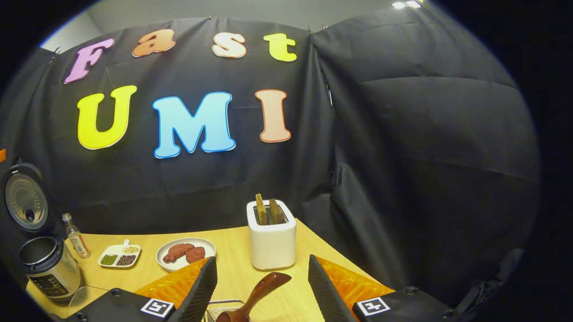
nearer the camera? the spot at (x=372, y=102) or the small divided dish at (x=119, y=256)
the small divided dish at (x=119, y=256)
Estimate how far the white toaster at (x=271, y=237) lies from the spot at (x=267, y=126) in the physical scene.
0.614 m
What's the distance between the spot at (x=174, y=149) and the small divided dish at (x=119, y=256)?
0.544 m
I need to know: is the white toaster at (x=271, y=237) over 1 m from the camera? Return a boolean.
false
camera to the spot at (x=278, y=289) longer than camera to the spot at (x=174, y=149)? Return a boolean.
false
